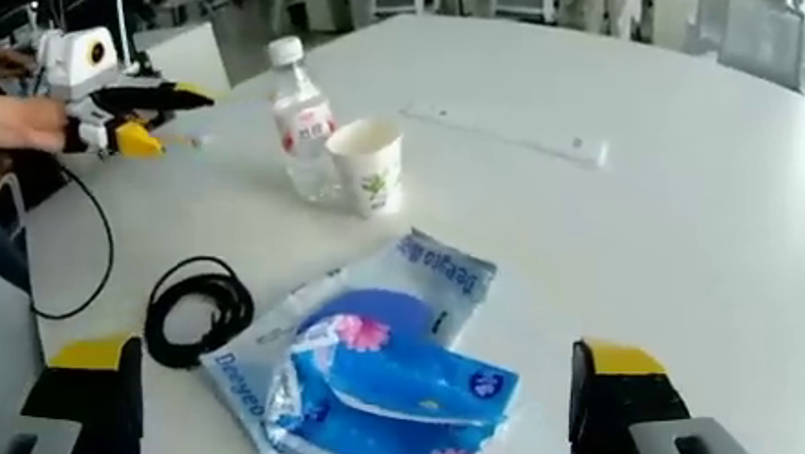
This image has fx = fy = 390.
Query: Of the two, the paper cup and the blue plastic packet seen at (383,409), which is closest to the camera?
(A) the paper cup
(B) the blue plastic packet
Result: (B)
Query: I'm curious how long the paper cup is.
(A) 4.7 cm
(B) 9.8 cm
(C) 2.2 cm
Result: (B)
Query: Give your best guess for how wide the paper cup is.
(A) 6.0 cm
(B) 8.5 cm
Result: (A)
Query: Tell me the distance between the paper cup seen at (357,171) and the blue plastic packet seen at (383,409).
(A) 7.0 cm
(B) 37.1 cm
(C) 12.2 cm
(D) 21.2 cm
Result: (D)
